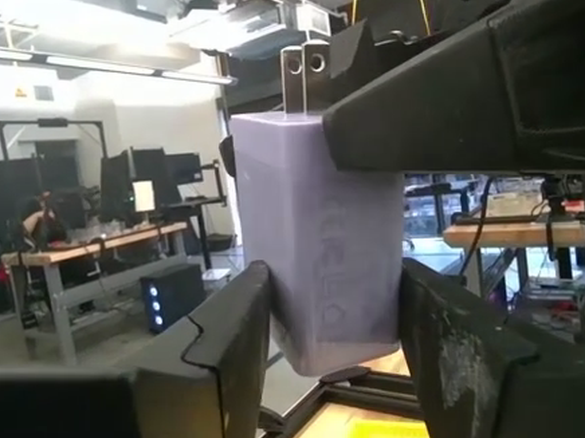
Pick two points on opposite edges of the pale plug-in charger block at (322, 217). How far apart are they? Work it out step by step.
Actual size ~ 5.5 cm
Edges: (311, 114), (340, 367)
Size in pixels = sqrt((340 - 311)**2 + (367 - 114)**2) = 255 px
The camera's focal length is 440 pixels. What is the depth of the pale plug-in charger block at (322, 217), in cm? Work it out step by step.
Depth = focal length * actual size / size in pixels = 440 * 5.5 / 255 = 9.5 cm
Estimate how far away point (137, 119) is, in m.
4.89
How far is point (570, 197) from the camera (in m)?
1.66
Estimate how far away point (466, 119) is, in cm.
7.7
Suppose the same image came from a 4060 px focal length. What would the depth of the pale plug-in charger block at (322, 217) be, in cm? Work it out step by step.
Depth = focal length * actual size / size in pixels = 4060 * 5.5 / 255 = 87.6 cm
